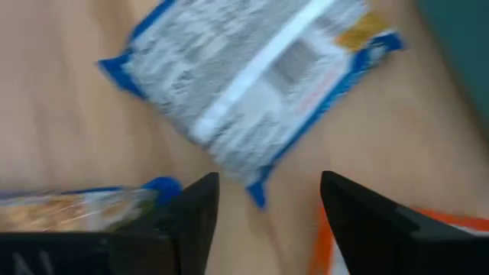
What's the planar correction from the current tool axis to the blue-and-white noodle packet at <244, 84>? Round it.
Left 1 cm; up 4 cm.
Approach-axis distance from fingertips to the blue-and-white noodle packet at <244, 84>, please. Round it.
2 cm.
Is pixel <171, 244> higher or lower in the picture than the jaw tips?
Lower.
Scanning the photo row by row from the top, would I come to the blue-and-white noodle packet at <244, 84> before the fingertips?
Yes.
